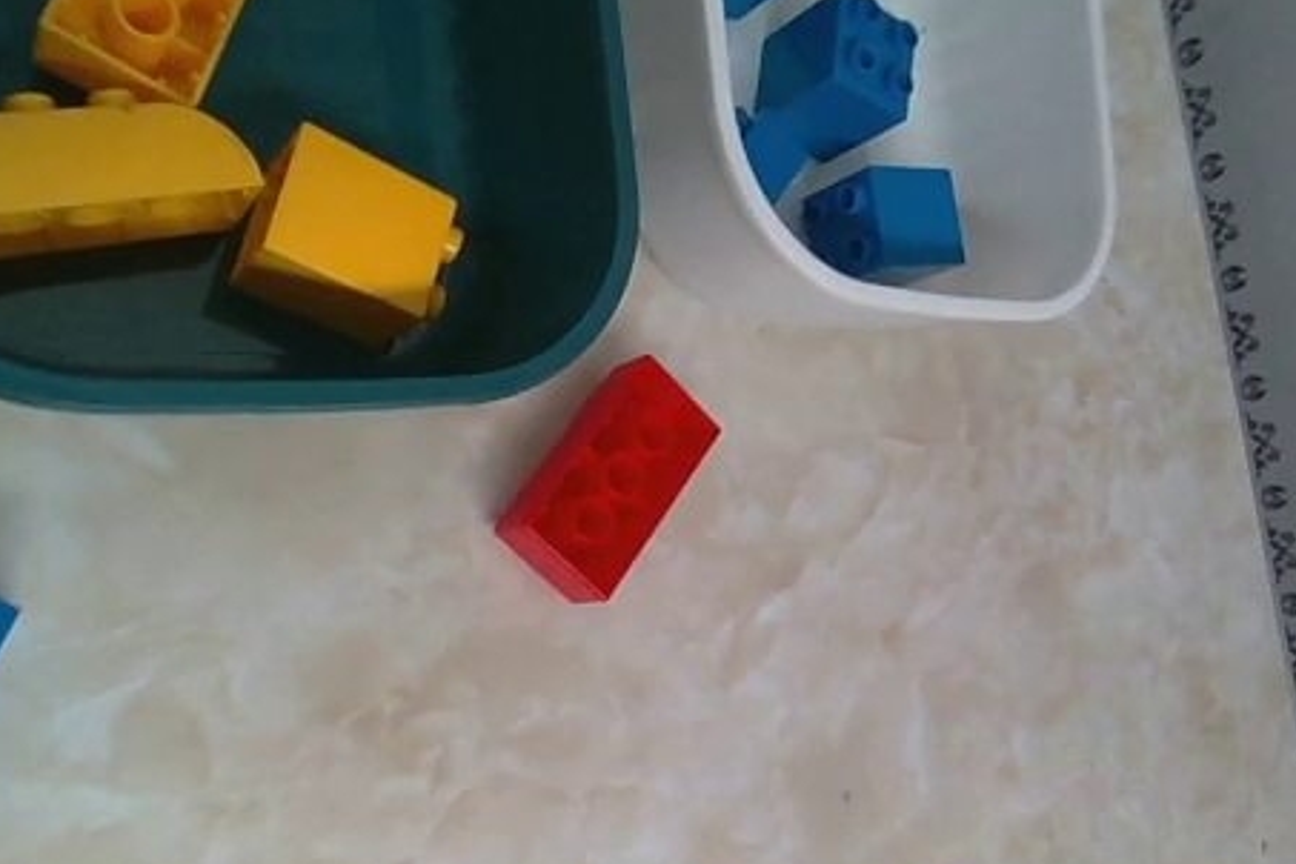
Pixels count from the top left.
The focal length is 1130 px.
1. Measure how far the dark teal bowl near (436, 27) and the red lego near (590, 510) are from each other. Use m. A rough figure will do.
I get 0.14 m.
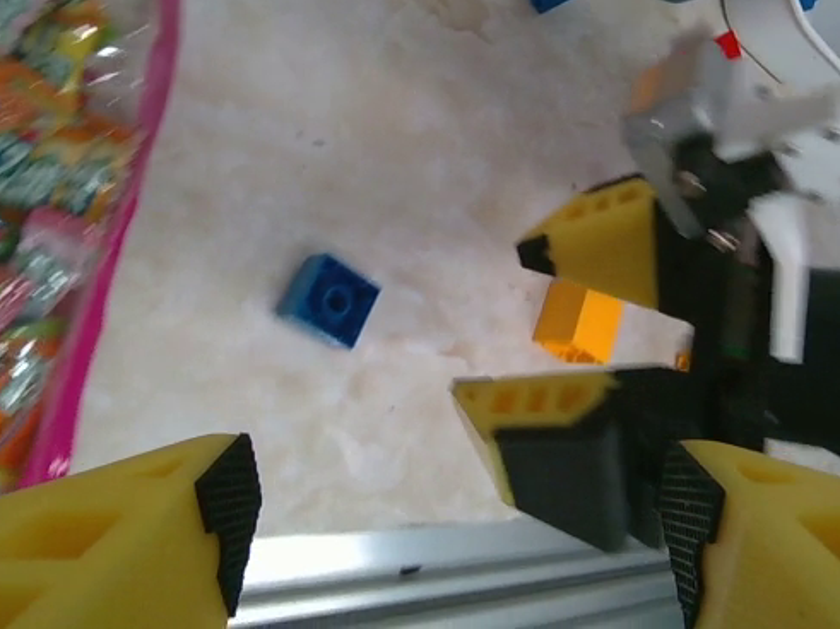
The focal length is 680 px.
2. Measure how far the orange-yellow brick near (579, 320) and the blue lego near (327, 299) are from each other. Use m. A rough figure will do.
I get 0.15 m.
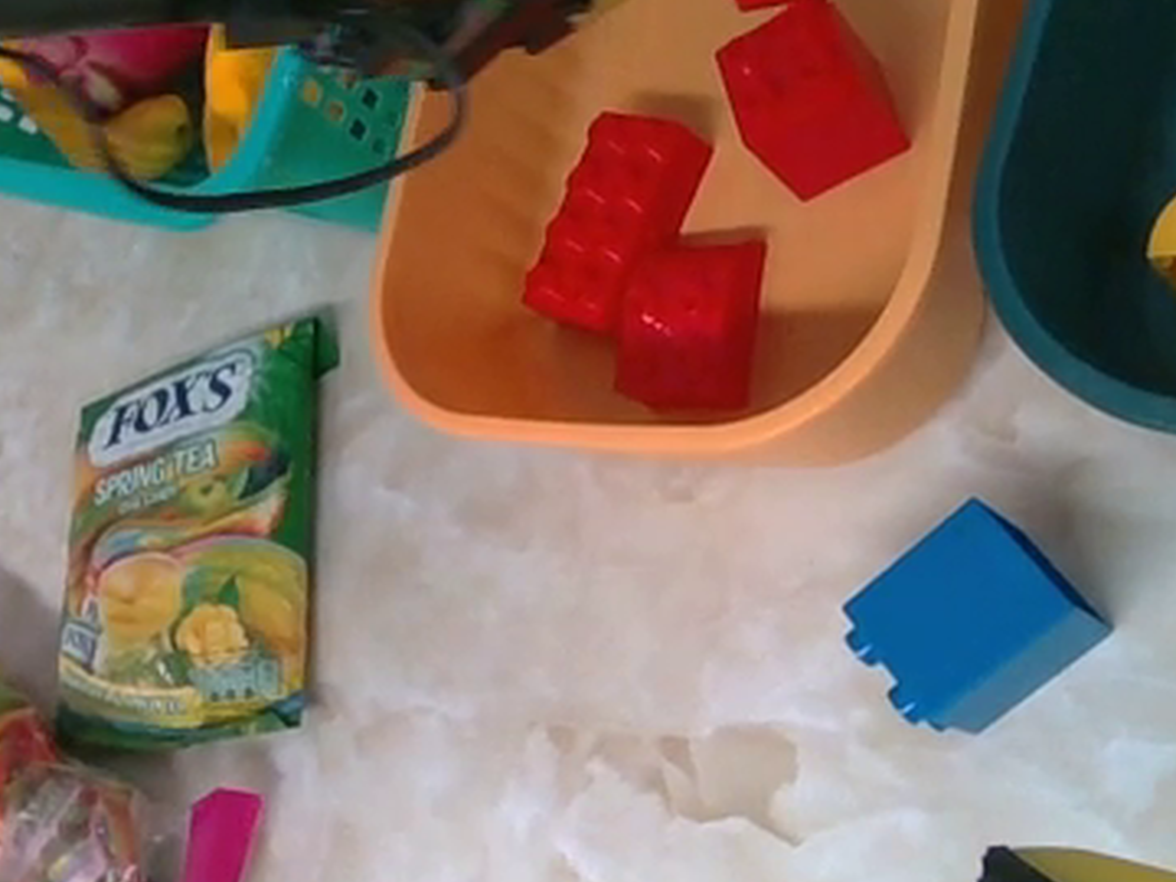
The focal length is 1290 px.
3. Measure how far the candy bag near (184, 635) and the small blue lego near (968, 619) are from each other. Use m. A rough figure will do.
I get 0.27 m.
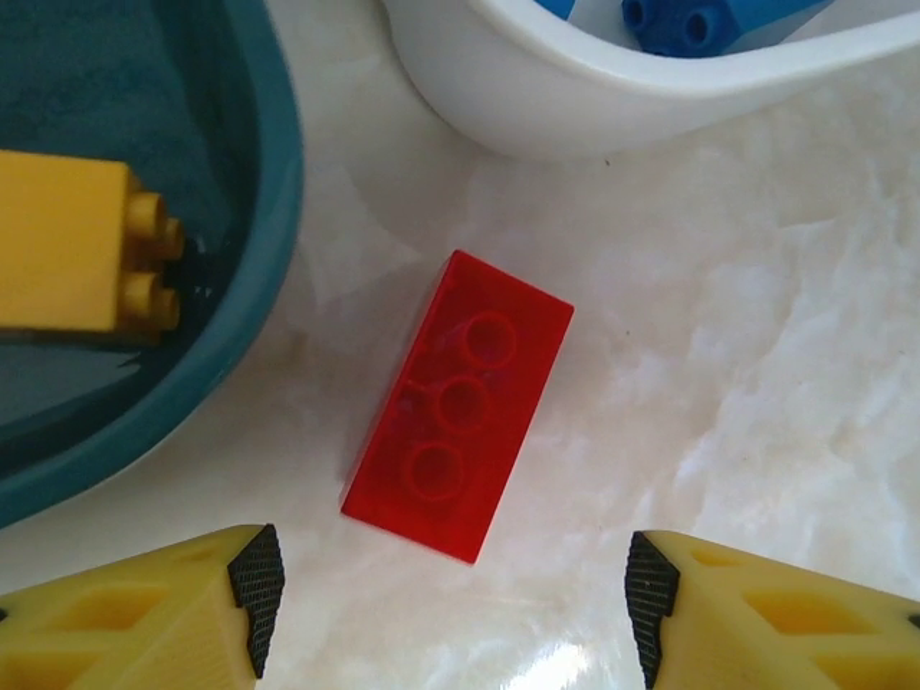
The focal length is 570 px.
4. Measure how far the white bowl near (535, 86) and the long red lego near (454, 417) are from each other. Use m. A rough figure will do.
I get 0.07 m.
